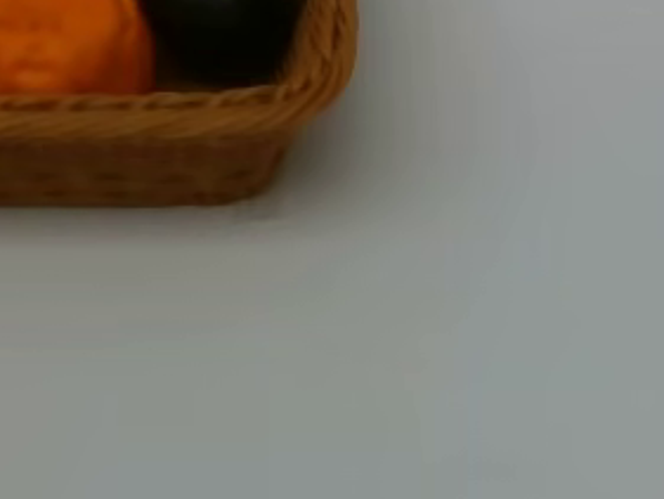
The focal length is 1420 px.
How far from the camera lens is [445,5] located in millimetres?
648

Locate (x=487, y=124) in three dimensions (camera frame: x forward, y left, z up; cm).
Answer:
(58.6, -6.3, 5.0)

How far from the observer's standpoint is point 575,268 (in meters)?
0.522

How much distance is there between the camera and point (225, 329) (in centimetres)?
50.2

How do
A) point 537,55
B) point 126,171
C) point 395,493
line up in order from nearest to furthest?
point 395,493
point 126,171
point 537,55

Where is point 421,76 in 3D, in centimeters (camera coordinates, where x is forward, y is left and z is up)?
(61.0, -3.8, 7.2)

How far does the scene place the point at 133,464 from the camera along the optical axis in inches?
17.96

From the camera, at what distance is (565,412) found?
47.2 cm

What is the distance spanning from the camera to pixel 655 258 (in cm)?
52.6

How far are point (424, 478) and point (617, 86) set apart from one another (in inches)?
8.81

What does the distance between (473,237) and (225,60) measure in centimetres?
12.1

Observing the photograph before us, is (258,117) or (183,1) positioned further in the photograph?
(183,1)

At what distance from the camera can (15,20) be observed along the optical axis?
531 millimetres

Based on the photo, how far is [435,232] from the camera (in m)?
0.538

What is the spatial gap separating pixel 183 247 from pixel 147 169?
1.27 inches

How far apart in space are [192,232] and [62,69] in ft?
0.251

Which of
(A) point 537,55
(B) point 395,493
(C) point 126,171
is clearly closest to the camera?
(B) point 395,493

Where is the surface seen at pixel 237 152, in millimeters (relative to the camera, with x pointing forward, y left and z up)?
(516, 34, 35)

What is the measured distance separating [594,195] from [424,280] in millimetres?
81

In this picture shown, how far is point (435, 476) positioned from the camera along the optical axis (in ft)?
1.483

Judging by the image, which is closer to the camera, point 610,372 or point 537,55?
point 610,372

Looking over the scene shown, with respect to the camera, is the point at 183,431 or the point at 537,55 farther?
the point at 537,55

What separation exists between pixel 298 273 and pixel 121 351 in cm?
7.3
